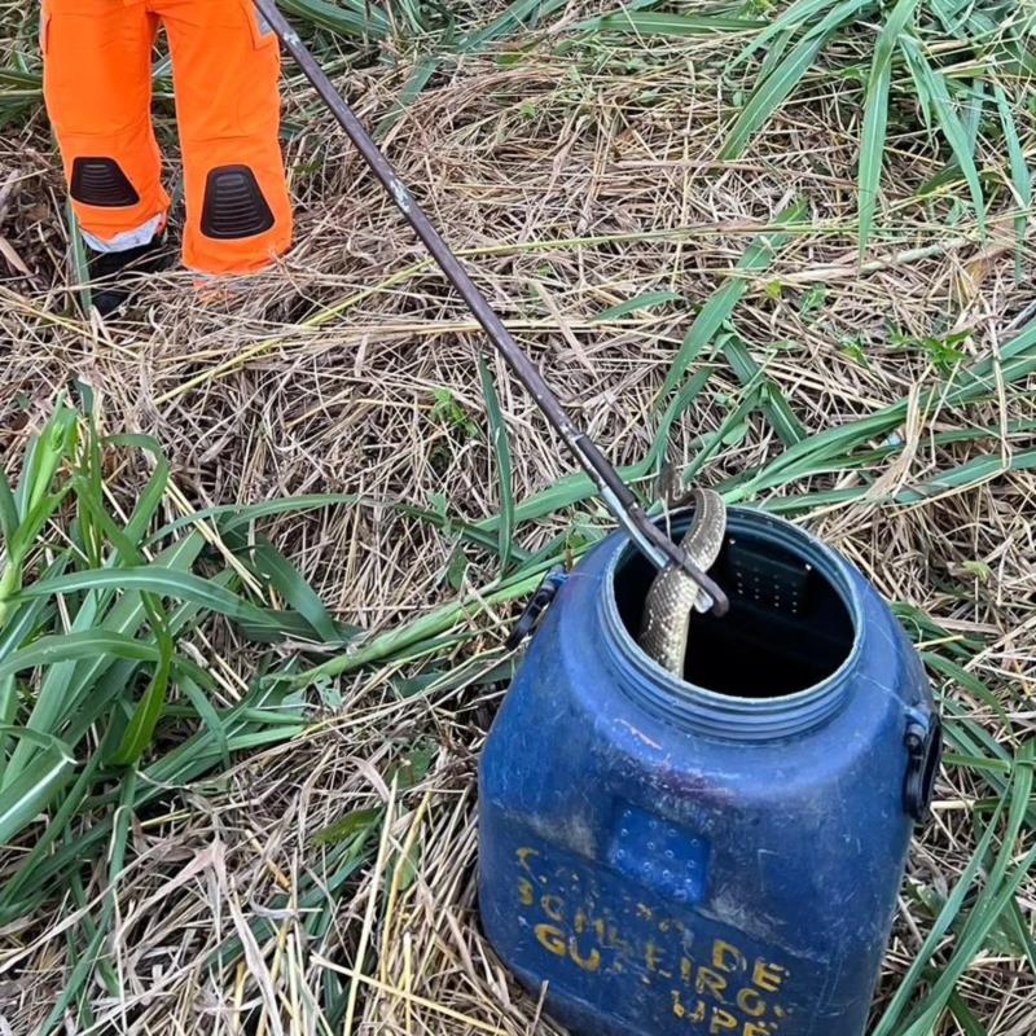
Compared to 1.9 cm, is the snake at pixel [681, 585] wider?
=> yes
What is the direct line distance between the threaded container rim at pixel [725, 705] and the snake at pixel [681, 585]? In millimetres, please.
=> 132 mm
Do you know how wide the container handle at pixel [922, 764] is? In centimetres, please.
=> 2.6 cm
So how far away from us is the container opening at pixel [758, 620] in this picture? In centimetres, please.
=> 176.8 cm
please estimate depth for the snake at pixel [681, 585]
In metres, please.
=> 1.608 m
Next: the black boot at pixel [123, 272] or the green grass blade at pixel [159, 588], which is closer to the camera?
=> the green grass blade
